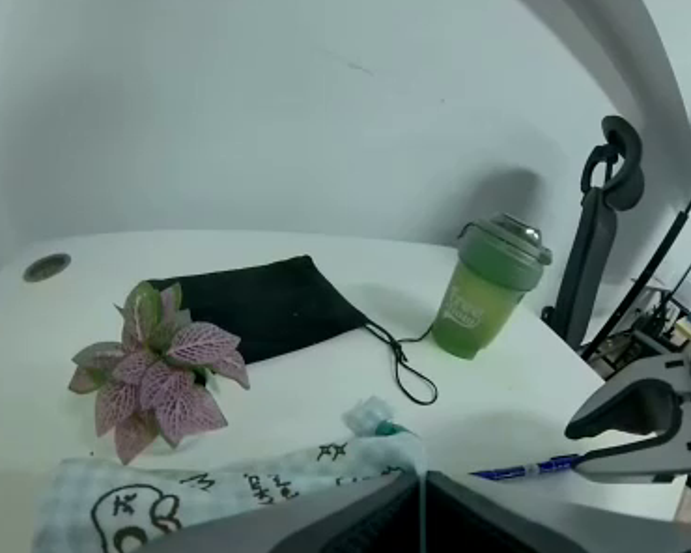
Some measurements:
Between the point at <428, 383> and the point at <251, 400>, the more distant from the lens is the point at <428, 383>.
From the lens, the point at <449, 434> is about 19 cm away.
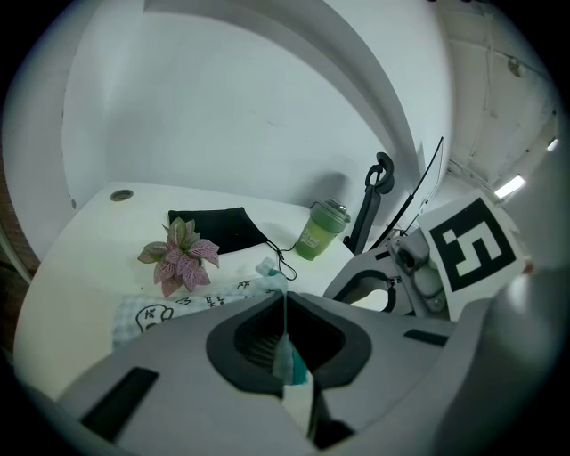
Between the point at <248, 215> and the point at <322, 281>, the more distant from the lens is the point at <248, 215>.
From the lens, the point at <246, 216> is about 35 cm away.
